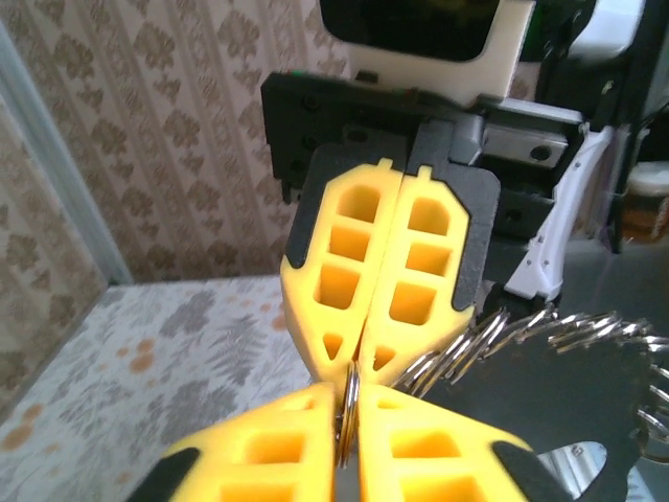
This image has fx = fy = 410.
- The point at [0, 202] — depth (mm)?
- Roughly 666 millimetres.
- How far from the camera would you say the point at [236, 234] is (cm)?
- Roughly 85.1 centimetres.
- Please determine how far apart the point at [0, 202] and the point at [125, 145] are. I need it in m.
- Roughly 0.217 metres.
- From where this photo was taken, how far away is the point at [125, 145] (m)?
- Roughly 0.750 metres.
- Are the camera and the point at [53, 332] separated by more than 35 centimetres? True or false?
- True.
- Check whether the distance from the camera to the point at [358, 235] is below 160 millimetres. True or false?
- True.
